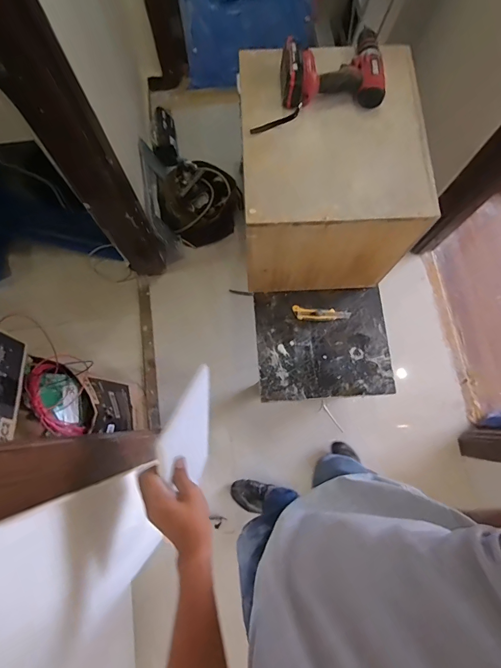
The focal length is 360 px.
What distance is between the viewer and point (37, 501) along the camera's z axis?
495 mm

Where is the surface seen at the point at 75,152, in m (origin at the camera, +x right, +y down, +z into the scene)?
(-0.427, -0.444, 0.873)

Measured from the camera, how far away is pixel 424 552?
0.279 meters

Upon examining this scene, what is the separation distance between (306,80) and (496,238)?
145.6cm

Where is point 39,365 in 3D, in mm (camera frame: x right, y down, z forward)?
(-583, 88, 985)

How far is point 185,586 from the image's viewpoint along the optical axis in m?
0.463

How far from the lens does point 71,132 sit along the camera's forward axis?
0.815m

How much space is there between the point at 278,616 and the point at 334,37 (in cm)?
211.9

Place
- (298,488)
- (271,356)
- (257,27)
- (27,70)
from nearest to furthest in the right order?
(27,70) < (271,356) < (298,488) < (257,27)

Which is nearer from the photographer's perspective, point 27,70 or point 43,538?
point 43,538

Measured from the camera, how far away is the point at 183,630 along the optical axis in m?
0.423

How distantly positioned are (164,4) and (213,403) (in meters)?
1.775

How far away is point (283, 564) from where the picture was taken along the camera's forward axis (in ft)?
1.414

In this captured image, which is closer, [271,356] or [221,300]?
[271,356]

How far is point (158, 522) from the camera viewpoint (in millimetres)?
514

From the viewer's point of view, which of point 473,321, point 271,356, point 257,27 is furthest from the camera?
point 257,27

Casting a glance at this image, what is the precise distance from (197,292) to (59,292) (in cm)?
76.9

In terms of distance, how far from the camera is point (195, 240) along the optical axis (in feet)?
5.361

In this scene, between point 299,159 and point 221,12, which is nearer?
point 299,159

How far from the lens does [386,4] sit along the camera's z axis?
120.1cm

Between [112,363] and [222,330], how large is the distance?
75.9 cm

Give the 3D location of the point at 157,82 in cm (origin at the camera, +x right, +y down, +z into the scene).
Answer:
(-47.2, -128.2, 182.0)

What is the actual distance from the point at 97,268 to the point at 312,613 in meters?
1.599
